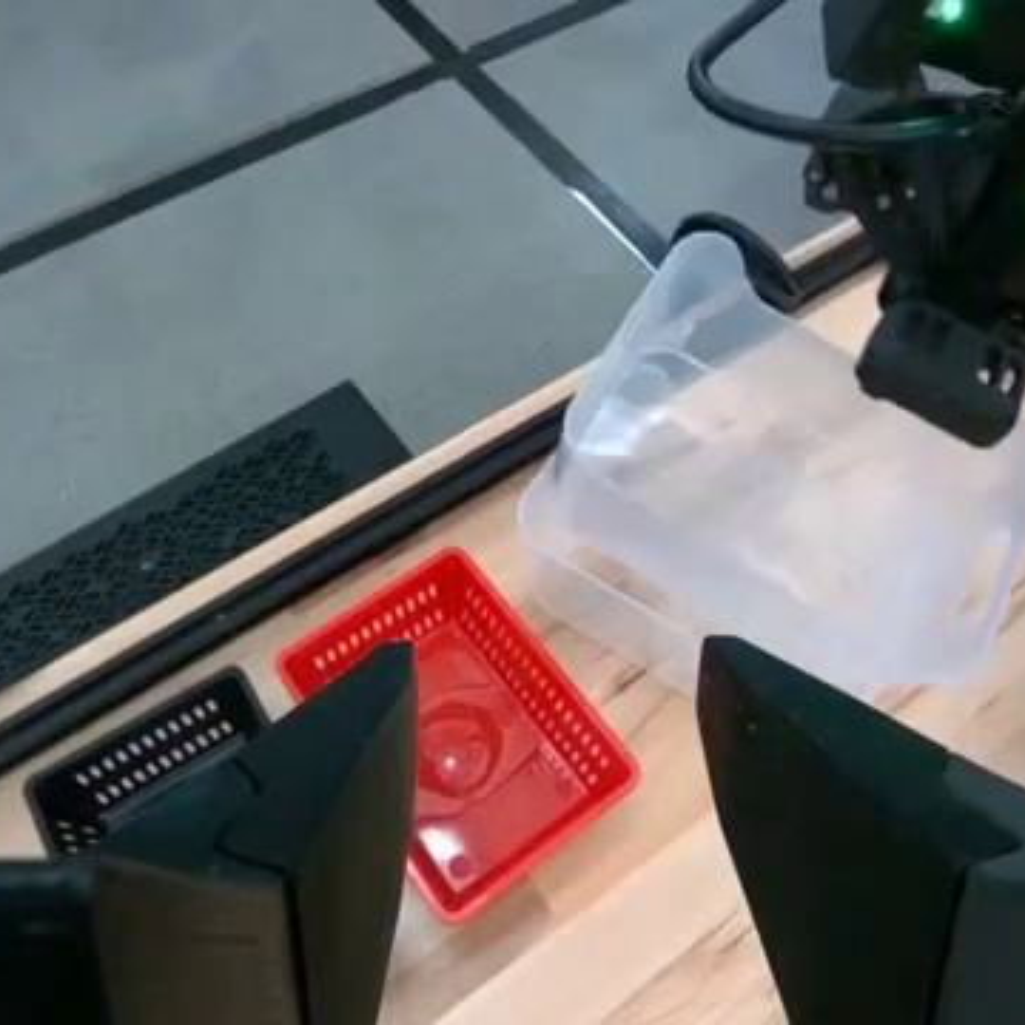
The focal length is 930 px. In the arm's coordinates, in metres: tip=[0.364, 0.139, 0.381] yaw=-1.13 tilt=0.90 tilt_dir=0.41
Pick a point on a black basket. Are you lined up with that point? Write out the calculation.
Black basket: pixel (95, 792)
Where the gripper would land, going straight down: (464, 988)
Error right in the image ≈ -0.189 m
Error up in the image ≈ 0.086 m
Image right, in the arm's axes = (cos(yaw), sin(yaw)) = (cos(-1.13), sin(-1.13)) = (0.427, -0.904)
Image up, in the arm's axes = (-sin(yaw), cos(yaw)) = (0.904, 0.427)
Move = error right · image right + error up · image up = -0.189 · (0.427, -0.904) + 0.086 · (0.904, 0.427) = (-0.003, 0.208) m
New position = tip + move = (0.364, 0.139) + (-0.003, 0.208) = (0.361, 0.347) m
Distance to move = √((-0.003)² + 0.208²) = 0.208 m
Lined up (within 0.02 m)? 0.208 ≥ 0.02, so no
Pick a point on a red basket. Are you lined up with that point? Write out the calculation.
Red basket: pixel (525, 758)
Where the gripper would land, going straight down: (464, 988)
Error right in the image ≈ 0.032 m
Error up in the image ≈ 0.109 m
Image right, in the arm's axes = (cos(yaw), sin(yaw)) = (cos(-1.13), sin(-1.13)) = (0.427, -0.904)
Image up, in the arm's axes = (-sin(yaw), cos(yaw)) = (0.904, 0.427)
Move = error right · image right + error up · image up = 0.032 · (0.427, -0.904) + 0.109 · (0.904, 0.427) = (0.112, 0.018) m
New position = tip + move = (0.364, 0.139) + (0.112, 0.018) = (0.476, 0.157) m
Distance to move = √(0.112² + 0.018²) = 0.113 m
Lined up (within 0.02 m)? 0.113 ≥ 0.02, so no
